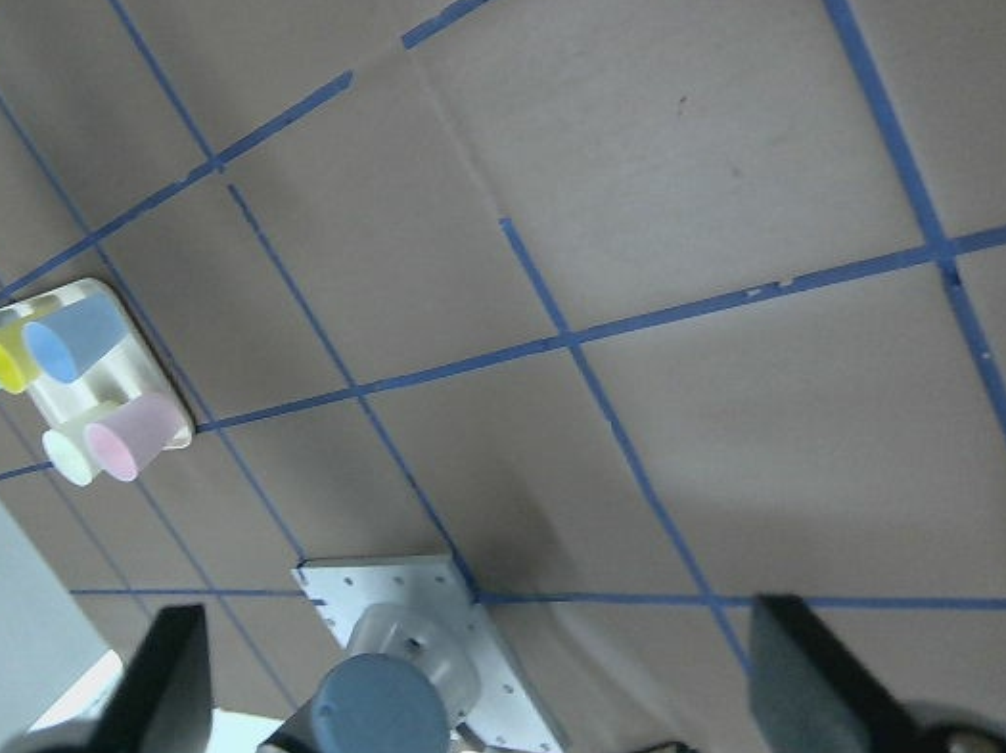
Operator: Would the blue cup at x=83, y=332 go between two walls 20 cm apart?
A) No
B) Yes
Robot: B) Yes
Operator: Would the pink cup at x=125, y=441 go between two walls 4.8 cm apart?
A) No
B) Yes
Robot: A) No
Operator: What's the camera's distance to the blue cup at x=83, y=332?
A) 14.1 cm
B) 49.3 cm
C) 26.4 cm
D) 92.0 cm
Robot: D) 92.0 cm
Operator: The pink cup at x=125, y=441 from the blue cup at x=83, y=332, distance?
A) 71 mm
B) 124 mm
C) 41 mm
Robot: B) 124 mm
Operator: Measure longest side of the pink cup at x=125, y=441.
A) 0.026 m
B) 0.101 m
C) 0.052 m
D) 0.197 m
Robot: B) 0.101 m
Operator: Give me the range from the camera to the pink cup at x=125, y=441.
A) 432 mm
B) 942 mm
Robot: B) 942 mm
